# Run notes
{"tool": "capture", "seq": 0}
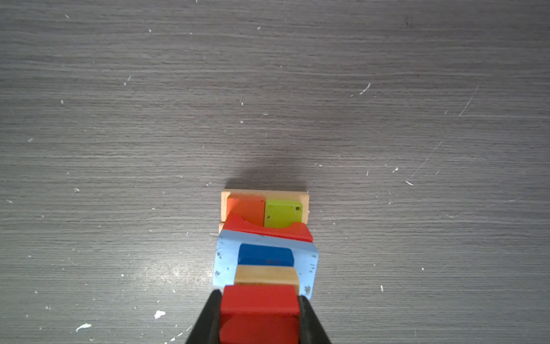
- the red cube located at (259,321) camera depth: 2.8 inches
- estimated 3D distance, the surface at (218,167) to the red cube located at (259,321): 5.4 inches
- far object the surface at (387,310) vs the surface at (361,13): The surface at (387,310)
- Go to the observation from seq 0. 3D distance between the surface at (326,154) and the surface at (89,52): 8.4 inches
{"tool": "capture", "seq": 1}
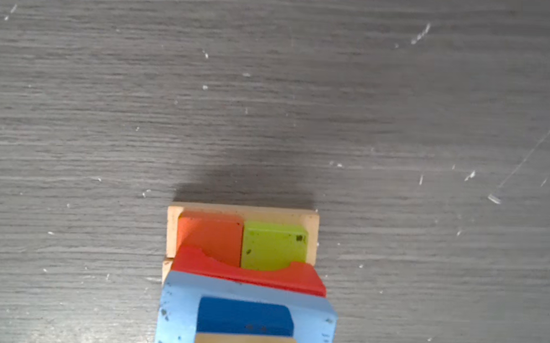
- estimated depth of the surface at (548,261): 8.2 inches
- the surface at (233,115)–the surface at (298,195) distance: 2.0 inches
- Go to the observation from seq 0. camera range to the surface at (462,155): 7.7 inches
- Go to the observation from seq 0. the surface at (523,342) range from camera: 8.5 inches
